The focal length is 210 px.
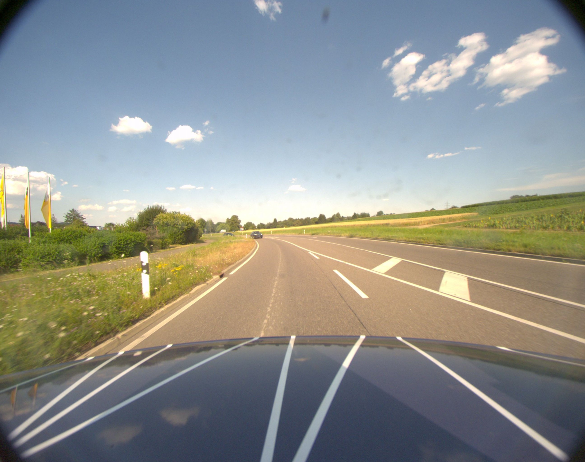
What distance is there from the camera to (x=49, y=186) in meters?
25.4

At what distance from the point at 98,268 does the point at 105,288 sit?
723 cm

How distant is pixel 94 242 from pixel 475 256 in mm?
20281

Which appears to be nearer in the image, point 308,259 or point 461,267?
point 461,267

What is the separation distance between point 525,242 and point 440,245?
3441 mm

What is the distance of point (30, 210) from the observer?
920 inches

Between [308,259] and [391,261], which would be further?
[308,259]

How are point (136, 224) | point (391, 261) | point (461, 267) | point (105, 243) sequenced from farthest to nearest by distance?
point (136, 224) > point (105, 243) > point (391, 261) > point (461, 267)

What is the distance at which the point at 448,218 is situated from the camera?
1384 inches

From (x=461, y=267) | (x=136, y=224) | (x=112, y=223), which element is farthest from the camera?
(x=136, y=224)

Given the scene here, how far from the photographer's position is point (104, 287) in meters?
5.02

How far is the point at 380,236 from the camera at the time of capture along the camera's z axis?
66.2 ft

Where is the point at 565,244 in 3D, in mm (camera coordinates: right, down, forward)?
(11810, 481, 8918)

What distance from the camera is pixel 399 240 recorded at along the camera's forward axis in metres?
16.5

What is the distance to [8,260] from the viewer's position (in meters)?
8.90

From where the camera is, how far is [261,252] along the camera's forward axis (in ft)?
53.4

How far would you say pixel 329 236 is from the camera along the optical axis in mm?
31775

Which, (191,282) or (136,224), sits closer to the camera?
(191,282)

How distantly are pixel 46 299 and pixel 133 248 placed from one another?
12.5 m

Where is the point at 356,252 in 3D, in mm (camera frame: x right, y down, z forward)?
(3931, 1176, 12862)

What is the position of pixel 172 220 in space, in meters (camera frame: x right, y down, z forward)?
(-13.96, -1.43, 23.64)

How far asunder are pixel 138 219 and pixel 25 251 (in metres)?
55.0

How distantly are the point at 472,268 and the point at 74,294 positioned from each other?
11.1 meters
